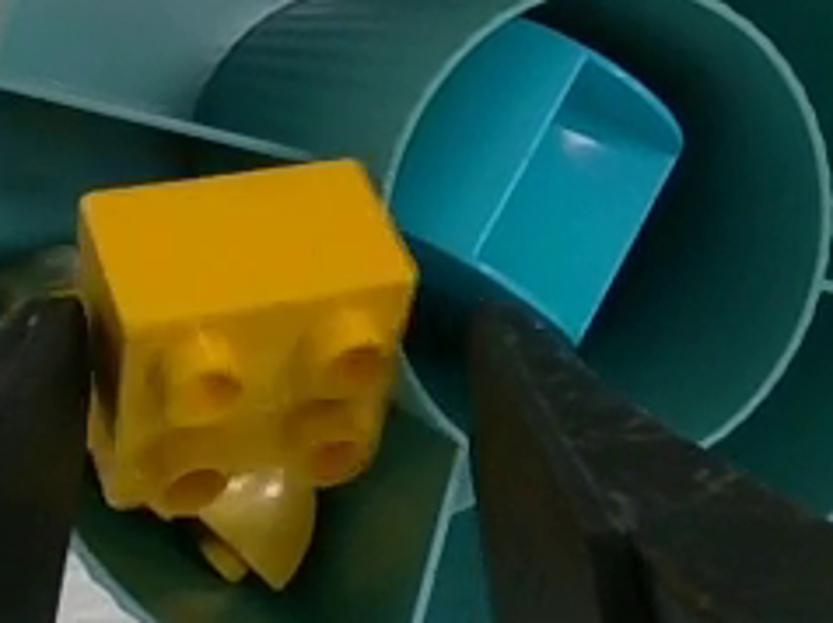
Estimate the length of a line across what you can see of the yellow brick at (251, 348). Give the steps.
Physical span ≈ 3.2 cm
Edge pixels: (229, 178), (267, 465)
Apparent span = √((267 − 229)² + (465 − 178)²) = 290 px
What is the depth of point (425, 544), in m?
0.189
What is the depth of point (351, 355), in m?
0.141
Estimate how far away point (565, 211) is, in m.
0.174
